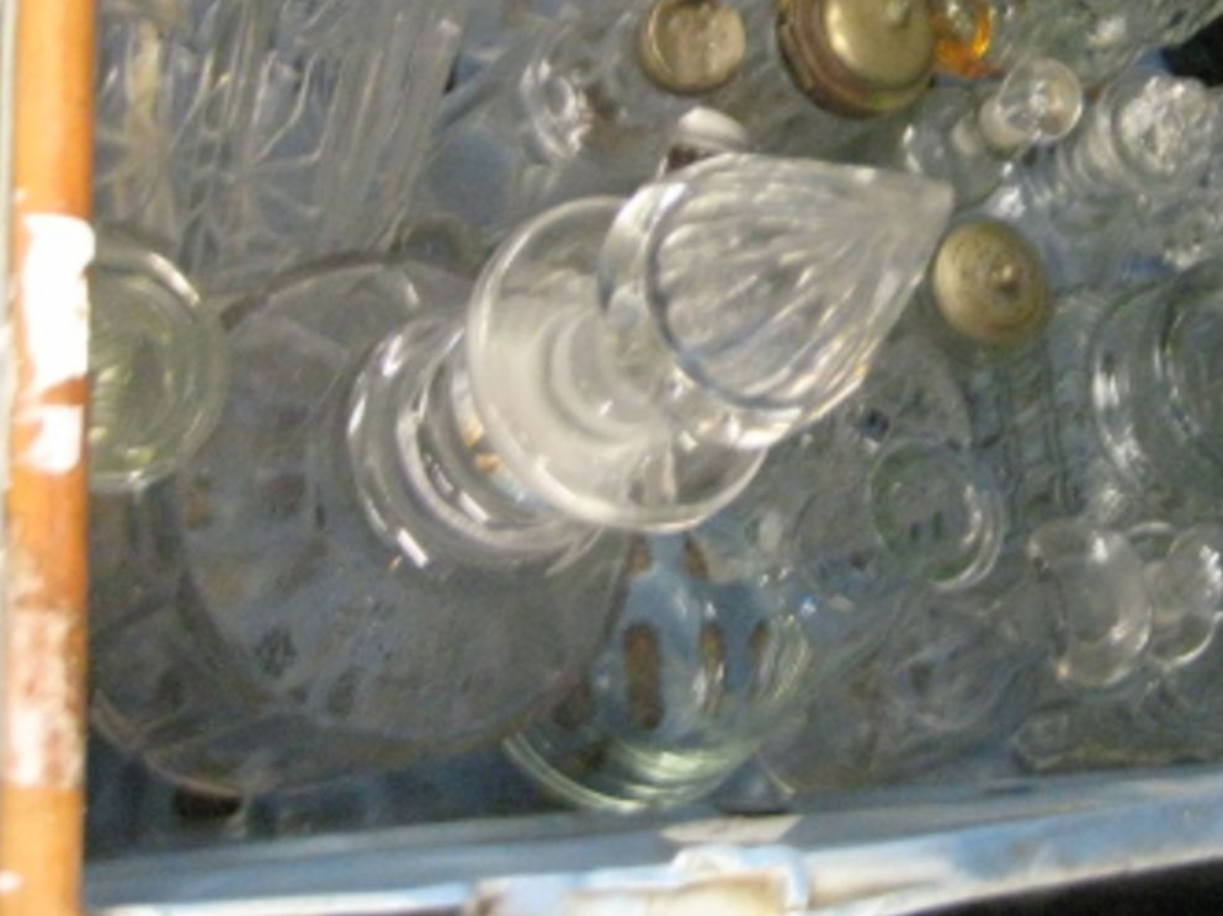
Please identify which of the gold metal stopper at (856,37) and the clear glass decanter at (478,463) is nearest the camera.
The clear glass decanter is the nearer one.
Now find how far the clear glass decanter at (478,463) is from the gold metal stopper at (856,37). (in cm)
It's about 14.0 cm.
